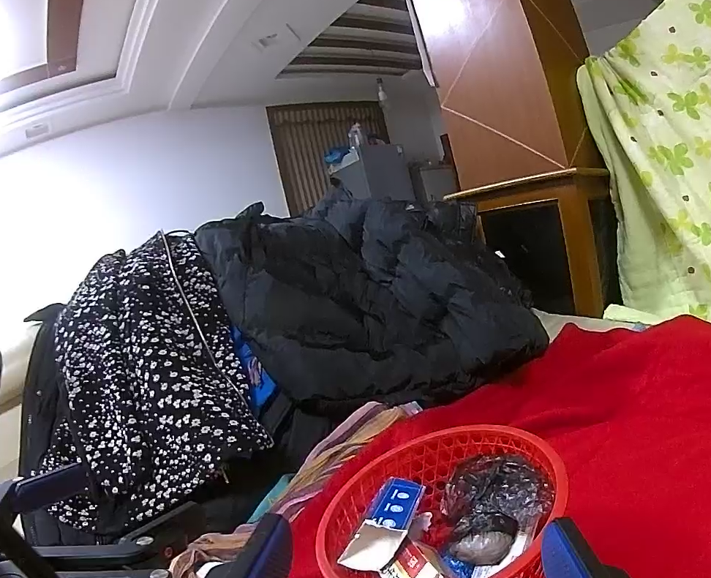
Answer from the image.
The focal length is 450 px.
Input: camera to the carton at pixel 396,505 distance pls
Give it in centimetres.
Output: 37.0 cm
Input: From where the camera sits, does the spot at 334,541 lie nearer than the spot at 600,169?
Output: yes
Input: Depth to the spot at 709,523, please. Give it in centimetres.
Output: 32.5 cm
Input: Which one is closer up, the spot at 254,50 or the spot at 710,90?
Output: the spot at 710,90
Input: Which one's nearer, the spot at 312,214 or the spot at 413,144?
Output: the spot at 312,214
